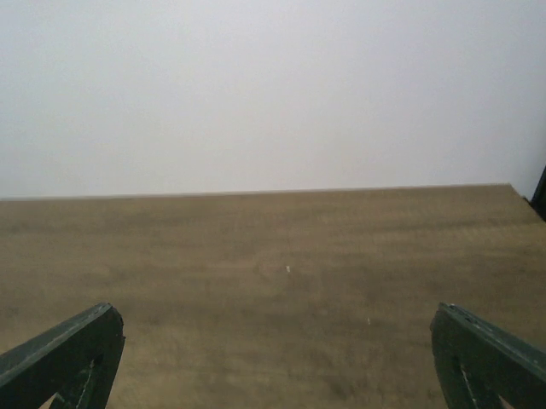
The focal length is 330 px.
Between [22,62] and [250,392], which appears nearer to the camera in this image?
[250,392]

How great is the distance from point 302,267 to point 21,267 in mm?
365

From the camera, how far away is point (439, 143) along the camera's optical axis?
1.478ft

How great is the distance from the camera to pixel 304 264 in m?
0.378

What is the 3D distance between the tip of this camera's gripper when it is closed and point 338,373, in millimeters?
210

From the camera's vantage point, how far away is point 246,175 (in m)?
0.511

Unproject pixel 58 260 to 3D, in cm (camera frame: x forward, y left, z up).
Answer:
(43.3, 27.9, -7.3)

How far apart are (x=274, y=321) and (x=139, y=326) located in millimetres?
136

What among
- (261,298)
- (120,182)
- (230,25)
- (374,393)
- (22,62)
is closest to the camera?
(374,393)

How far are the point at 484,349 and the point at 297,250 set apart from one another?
1.076 feet

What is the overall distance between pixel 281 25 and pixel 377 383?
38.2cm

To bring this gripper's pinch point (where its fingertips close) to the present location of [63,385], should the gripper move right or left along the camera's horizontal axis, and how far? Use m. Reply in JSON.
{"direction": "left", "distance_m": 0.047}

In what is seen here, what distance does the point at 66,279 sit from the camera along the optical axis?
15.78 inches

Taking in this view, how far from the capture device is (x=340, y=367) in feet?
0.897

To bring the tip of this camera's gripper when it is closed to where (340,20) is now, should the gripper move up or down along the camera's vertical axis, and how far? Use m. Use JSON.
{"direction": "up", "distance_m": 0.246}

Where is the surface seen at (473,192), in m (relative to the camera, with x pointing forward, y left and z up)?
(0.456, -0.280, 0.017)

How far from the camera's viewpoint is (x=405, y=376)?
0.262 meters

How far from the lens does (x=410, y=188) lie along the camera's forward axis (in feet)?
1.571

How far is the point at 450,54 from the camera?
0.388m

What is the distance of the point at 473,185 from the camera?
47.0 cm

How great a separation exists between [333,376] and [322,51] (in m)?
0.352

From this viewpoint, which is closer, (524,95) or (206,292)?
(206,292)

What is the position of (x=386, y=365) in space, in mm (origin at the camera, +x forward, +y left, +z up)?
(271, -94, -132)

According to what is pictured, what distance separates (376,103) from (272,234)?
0.217 meters

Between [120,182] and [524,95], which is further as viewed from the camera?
[120,182]

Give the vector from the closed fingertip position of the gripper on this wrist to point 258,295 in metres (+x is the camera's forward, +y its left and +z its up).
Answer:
(0.254, 0.016, -0.061)

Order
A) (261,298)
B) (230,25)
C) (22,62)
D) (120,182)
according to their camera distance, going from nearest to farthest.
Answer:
(261,298) < (230,25) < (22,62) < (120,182)
